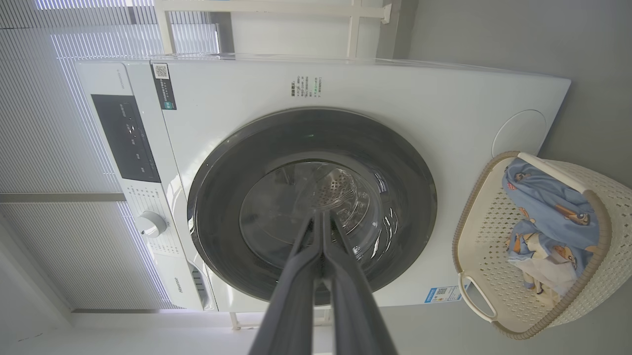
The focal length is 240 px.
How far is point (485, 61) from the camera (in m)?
0.64
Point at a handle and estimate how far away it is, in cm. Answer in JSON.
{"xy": [479, 312], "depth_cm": 46.1}
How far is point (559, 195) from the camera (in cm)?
34.5
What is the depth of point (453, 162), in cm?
46.8
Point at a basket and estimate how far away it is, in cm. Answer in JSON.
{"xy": [521, 316], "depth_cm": 43.8}
